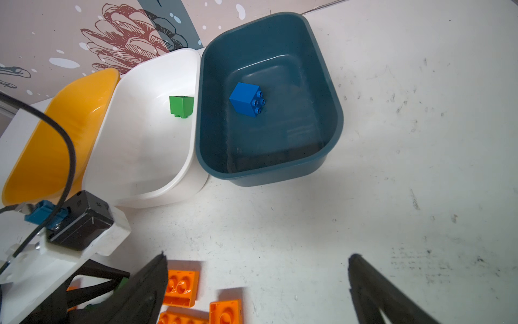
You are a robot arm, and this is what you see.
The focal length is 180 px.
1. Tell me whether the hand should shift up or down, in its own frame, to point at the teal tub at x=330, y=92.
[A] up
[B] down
A
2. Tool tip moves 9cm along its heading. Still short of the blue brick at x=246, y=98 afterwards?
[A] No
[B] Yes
B
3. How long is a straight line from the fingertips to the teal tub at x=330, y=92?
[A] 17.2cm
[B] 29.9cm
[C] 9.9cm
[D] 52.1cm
A
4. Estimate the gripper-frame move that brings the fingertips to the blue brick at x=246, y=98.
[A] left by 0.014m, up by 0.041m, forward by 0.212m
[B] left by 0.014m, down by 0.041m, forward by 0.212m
A
